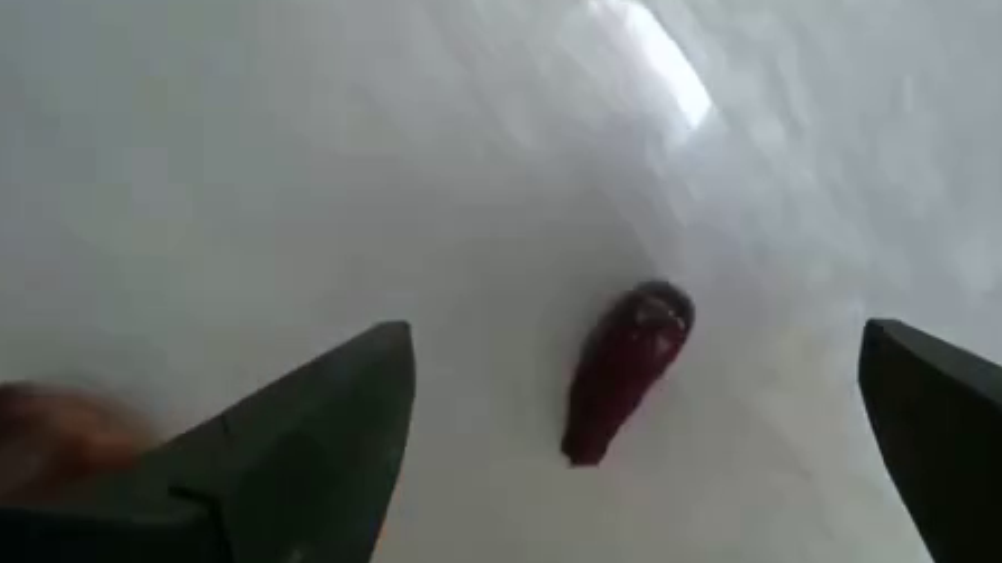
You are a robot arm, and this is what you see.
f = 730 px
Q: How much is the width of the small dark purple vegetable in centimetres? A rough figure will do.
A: 2
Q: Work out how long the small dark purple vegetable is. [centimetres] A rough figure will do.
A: 6
